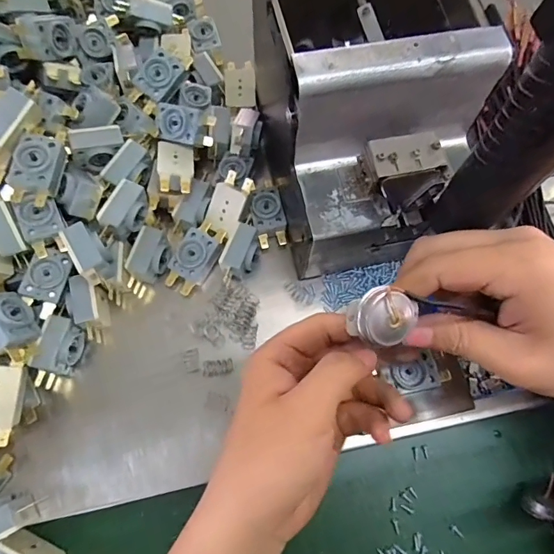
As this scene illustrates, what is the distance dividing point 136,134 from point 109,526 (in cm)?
29.6

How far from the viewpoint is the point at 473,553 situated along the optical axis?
0.950 ft

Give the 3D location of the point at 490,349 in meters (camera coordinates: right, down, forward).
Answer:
(0.107, 0.036, 0.206)

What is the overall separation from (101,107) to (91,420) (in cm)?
23.2

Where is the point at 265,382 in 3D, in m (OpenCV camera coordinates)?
(-0.006, 0.057, 0.224)

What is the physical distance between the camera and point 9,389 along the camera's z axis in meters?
0.260

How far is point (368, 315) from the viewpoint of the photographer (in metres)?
0.172

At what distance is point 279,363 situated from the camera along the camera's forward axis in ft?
0.768

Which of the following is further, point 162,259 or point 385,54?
point 162,259

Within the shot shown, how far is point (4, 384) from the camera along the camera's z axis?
10.20 inches

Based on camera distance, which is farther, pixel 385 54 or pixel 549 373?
pixel 385 54

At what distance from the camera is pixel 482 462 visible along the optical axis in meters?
0.311

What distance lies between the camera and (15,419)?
264 millimetres

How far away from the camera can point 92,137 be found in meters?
0.306

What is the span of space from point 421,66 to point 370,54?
0.092ft

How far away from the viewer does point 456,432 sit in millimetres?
317

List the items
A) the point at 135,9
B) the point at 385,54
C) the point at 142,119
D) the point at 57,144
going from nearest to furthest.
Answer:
the point at 385,54
the point at 57,144
the point at 142,119
the point at 135,9

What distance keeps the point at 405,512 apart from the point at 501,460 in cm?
8.4

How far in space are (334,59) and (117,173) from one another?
6.87 inches

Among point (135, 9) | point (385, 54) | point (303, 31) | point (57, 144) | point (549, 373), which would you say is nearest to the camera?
point (549, 373)

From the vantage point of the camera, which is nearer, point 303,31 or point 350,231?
point 350,231

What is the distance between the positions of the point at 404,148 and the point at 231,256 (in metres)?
0.140

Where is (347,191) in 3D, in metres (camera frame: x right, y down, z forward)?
(0.045, -0.055, 0.265)
